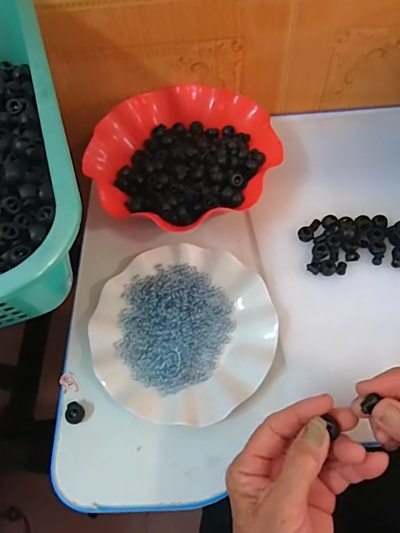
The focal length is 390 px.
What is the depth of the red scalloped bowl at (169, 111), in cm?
47.7
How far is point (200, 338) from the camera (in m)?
0.382
